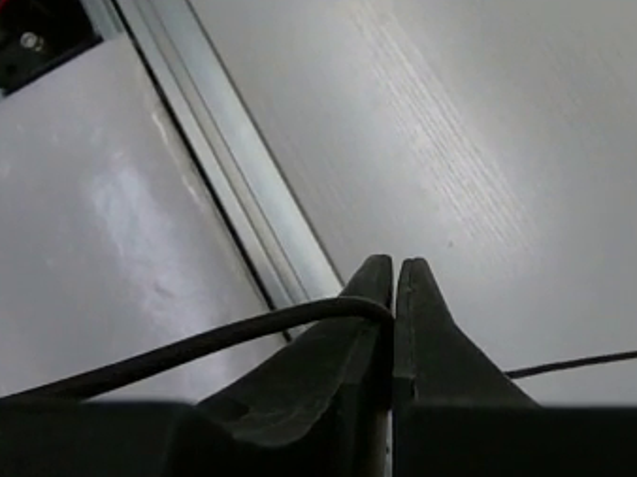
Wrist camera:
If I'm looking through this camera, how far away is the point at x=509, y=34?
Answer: ~41.0cm
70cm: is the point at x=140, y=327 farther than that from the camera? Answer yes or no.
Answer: no
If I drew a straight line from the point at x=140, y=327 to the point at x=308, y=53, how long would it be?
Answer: ~18.0cm
